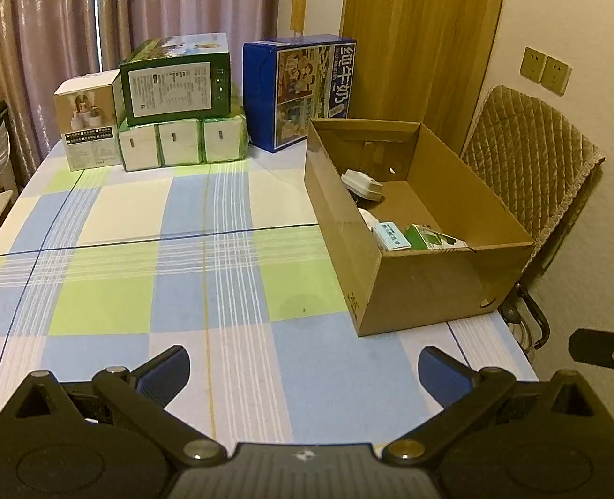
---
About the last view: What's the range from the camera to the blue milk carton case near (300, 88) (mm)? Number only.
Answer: 678
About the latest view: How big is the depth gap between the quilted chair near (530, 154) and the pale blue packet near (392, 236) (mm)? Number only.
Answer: 423
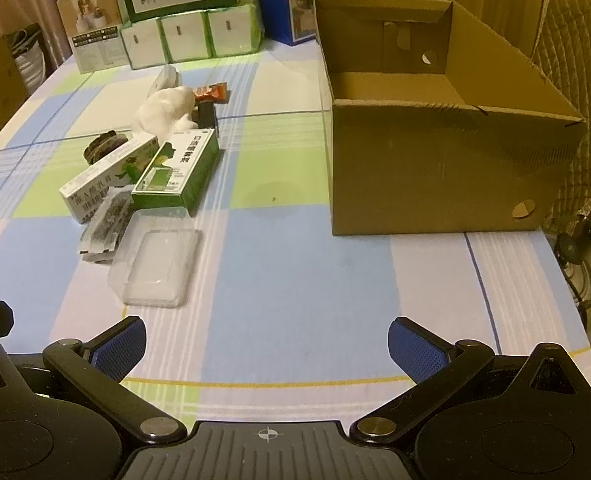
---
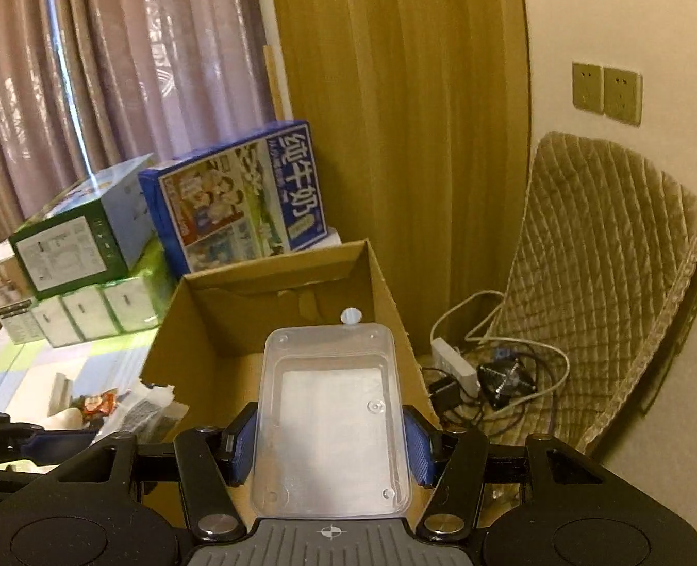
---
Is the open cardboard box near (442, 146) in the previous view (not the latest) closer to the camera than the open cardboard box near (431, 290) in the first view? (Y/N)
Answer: Y
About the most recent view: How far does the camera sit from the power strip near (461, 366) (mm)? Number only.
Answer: 742
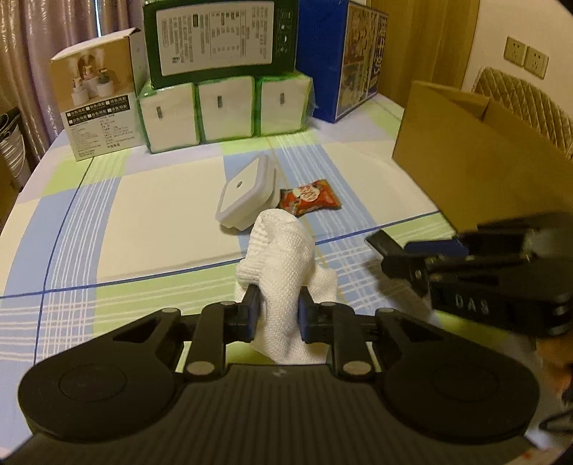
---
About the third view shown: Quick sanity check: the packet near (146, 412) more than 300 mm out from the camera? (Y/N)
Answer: N
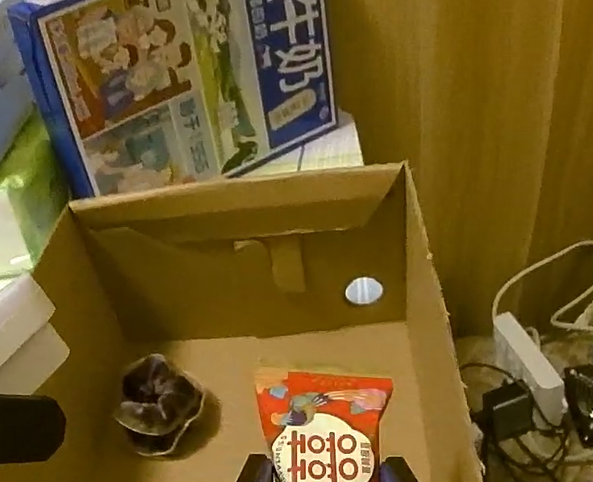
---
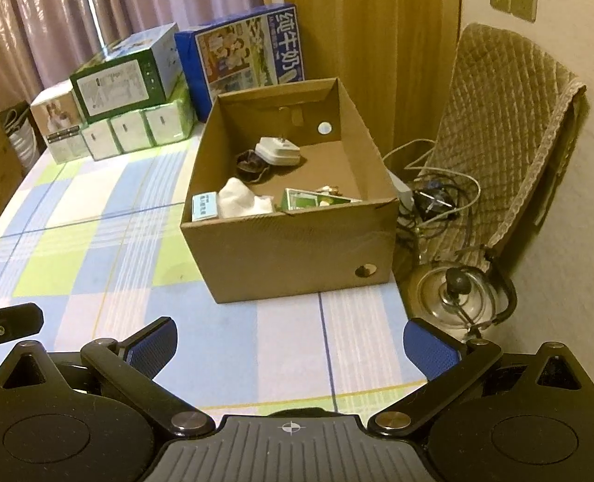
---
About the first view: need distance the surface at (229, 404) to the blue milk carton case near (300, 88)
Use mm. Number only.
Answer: 609
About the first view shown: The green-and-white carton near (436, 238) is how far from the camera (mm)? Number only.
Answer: 457
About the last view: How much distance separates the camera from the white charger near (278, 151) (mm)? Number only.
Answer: 559
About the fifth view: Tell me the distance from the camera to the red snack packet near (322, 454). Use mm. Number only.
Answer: 139
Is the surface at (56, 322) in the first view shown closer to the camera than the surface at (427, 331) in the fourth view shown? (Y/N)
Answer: N
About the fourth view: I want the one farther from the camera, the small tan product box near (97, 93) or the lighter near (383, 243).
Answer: small tan product box
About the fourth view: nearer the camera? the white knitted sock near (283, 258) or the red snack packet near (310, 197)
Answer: white knitted sock
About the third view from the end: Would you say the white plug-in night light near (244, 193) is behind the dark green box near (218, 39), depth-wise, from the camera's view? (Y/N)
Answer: N
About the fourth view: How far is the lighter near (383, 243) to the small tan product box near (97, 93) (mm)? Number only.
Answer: 413
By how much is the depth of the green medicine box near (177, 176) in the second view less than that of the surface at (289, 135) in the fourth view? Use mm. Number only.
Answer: 57
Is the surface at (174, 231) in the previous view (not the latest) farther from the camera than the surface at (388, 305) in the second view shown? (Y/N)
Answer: Y
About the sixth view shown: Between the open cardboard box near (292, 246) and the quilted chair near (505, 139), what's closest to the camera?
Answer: open cardboard box
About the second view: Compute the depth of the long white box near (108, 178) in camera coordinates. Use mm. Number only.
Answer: 360
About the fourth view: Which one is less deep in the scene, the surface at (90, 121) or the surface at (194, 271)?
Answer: surface at (194, 271)
